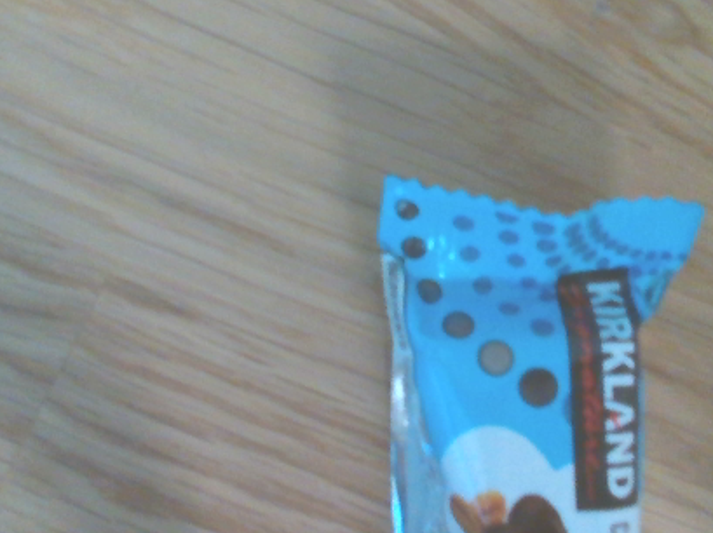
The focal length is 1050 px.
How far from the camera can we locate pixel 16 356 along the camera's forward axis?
15.0 centimetres

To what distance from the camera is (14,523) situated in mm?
152

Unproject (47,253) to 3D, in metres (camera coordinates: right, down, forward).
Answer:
(-0.044, -0.002, 0.149)

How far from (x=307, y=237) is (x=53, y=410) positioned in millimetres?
44

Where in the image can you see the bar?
(527,424)

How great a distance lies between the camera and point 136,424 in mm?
152

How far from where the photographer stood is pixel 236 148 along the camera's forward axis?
150mm

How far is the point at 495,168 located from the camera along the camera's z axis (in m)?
0.154

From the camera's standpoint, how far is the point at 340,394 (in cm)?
15.5

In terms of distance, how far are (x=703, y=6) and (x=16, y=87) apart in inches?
3.89

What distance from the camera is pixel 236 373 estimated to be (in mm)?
153

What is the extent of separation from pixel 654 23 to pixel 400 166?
0.042 meters

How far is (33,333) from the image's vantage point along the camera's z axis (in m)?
0.150

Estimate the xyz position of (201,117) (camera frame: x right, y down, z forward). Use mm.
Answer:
(-22, -21, 149)

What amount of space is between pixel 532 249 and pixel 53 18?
74mm
